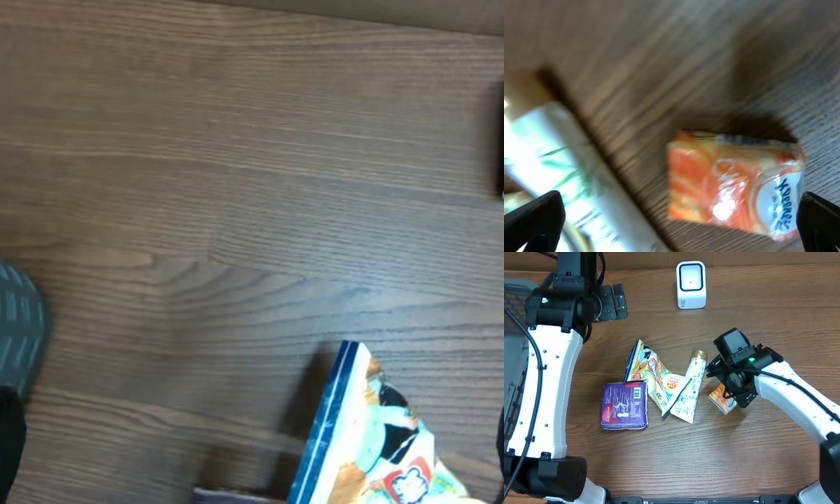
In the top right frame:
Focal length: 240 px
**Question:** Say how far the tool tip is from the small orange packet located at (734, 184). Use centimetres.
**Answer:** 4.7 centimetres

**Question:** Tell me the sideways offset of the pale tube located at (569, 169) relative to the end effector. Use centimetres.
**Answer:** left: 6.6 centimetres

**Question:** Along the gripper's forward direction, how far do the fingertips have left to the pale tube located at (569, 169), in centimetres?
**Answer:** 4.7 centimetres

